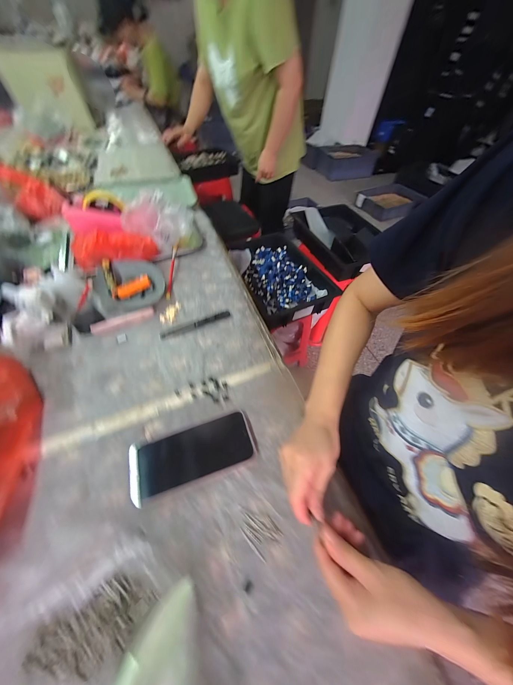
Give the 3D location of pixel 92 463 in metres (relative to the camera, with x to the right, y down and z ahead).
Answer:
(-0.220, 0.163, 0.306)

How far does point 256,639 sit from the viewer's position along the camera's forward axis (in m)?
0.224

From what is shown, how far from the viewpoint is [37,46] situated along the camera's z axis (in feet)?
3.334

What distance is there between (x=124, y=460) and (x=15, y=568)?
134 mm

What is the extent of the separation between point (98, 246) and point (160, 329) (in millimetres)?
238

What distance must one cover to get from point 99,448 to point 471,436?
1.374ft

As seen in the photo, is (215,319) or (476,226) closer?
(476,226)

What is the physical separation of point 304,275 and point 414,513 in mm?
785

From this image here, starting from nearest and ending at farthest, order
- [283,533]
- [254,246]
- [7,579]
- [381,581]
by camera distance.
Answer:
[7,579], [381,581], [283,533], [254,246]

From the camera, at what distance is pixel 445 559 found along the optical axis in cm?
27.1

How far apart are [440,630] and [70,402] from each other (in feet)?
1.628

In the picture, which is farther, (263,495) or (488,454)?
(263,495)

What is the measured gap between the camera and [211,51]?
88.8 centimetres

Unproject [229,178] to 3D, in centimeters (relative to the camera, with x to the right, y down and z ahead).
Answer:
(-17.1, -104.6, 145.3)

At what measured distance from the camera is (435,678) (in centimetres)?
21.6

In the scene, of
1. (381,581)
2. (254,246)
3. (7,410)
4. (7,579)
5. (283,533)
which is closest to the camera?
(7,579)

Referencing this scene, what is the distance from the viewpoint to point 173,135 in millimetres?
1038

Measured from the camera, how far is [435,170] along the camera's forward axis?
1981 millimetres

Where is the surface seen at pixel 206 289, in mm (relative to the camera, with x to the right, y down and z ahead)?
(-111, -116, 504)

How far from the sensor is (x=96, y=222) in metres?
0.527

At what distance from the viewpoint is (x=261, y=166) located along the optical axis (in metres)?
1.029

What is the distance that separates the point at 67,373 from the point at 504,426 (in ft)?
1.788

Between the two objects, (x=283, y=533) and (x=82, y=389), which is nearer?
(x=283, y=533)
